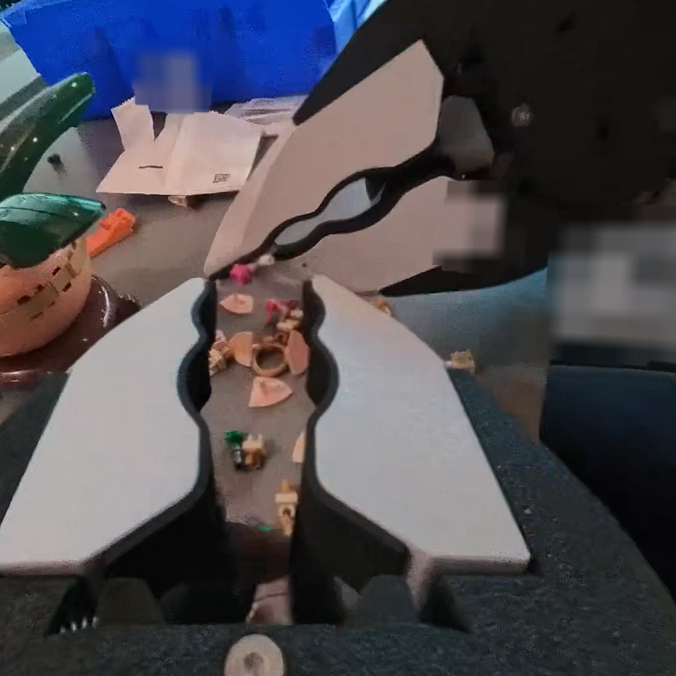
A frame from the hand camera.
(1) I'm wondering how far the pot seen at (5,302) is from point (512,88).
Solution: 195mm
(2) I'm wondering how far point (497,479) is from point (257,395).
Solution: 158mm
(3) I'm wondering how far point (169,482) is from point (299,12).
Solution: 383mm
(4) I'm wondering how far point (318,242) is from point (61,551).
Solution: 117mm
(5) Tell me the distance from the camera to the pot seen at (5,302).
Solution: 186mm
